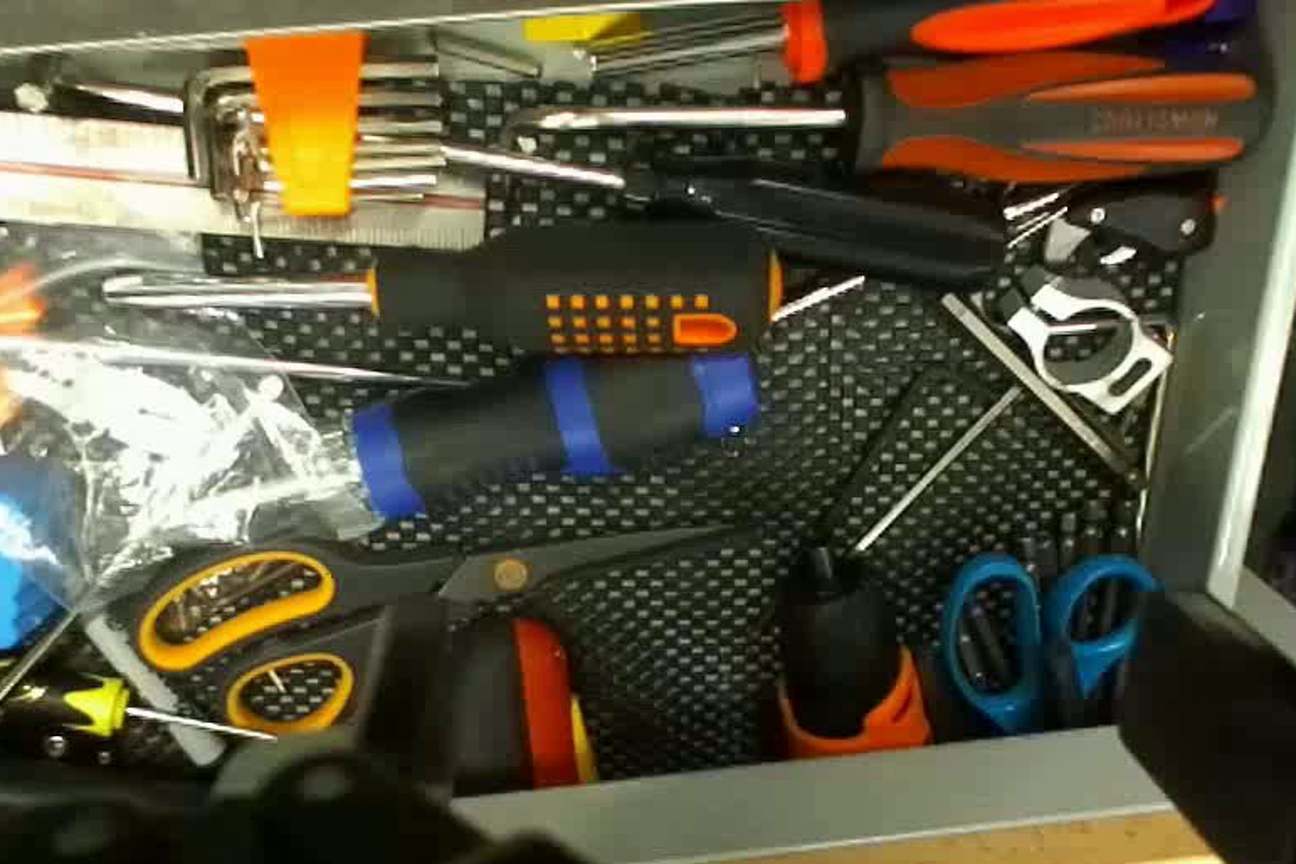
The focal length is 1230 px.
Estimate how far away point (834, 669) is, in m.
0.38
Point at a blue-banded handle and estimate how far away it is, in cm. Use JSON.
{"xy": [563, 434], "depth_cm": 33.9}
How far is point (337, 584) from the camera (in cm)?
37.3
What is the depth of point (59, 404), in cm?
32.6
